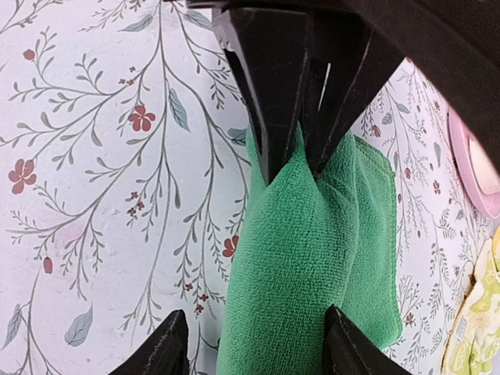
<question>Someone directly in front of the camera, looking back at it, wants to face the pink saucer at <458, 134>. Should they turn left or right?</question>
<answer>left</answer>
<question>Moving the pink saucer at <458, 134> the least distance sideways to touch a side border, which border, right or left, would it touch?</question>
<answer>right</answer>
